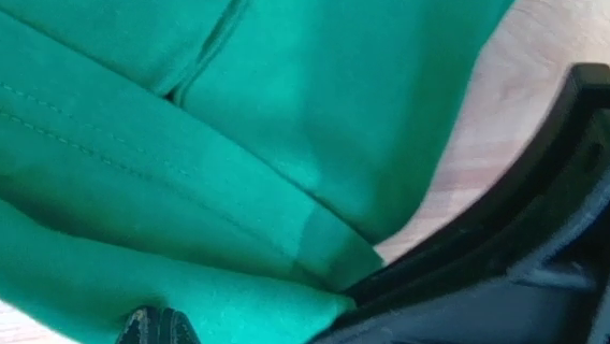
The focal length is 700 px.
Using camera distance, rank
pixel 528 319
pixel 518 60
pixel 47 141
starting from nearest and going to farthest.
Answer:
pixel 47 141 → pixel 528 319 → pixel 518 60

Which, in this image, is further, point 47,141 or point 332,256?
point 332,256

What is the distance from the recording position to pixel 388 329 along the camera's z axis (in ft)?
0.666

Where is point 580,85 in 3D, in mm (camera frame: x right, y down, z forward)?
(68, -21, 197)

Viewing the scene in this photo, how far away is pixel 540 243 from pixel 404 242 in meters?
0.103

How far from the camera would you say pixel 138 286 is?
159 mm

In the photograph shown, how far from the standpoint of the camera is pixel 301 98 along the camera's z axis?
0.204m

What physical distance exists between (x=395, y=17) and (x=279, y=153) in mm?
52

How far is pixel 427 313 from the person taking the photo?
0.197 metres

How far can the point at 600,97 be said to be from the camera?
7.69 inches

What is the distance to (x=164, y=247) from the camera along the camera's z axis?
18.2cm

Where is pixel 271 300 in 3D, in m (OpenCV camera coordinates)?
(-0.010, 0.037, 0.198)

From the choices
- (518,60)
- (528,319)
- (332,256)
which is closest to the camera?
(528,319)

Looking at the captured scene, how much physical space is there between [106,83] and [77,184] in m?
0.025

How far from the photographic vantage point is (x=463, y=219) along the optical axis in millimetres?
217

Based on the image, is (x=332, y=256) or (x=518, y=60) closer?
(x=332, y=256)

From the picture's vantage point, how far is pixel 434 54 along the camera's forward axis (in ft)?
0.747

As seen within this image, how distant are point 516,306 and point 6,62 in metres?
0.139

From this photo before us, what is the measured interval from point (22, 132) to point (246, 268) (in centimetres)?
8.0

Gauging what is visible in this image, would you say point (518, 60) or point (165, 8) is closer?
point (165, 8)

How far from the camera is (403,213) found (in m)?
0.236

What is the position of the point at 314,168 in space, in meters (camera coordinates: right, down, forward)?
(0.002, -0.001, 0.211)

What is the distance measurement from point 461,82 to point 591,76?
0.043 meters
